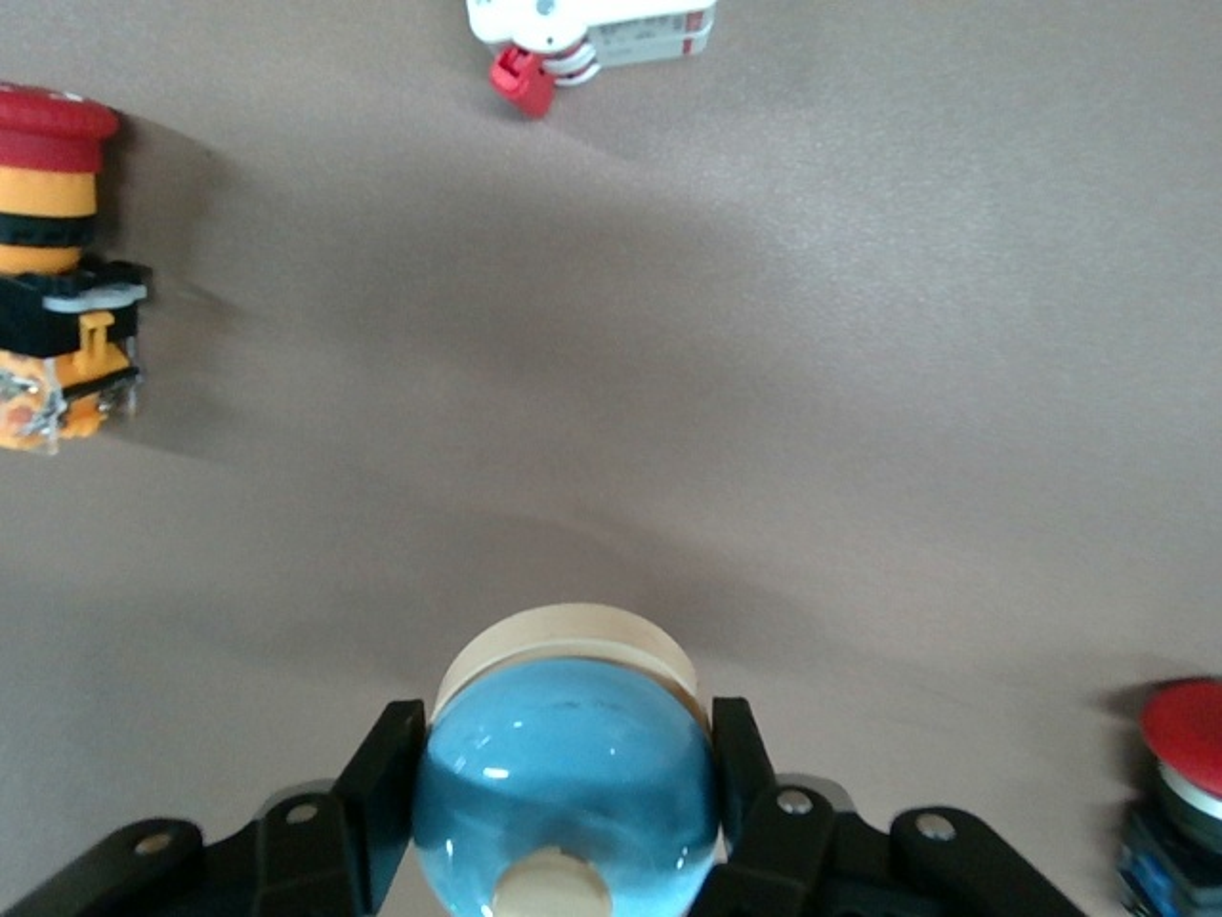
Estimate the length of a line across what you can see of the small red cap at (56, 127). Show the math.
Physical size ≈ 1.6 cm
Edge pixels: (51, 171), (60, 93)
Apparent size = √((60 - 51)² + (171 - 93)²) = 79 px
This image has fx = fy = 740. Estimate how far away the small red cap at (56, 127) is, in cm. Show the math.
Distance from the camera = focal length · physical size / apparent size = 740 · 1.6 / 79 = 15.0 cm
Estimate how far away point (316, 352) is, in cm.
18.1
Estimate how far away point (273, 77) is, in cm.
16.4
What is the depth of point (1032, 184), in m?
0.16
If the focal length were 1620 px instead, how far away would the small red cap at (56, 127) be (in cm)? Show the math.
Distance from the camera = focal length · physical size / apparent size = 1620 · 1.6 / 79 = 32.8 cm
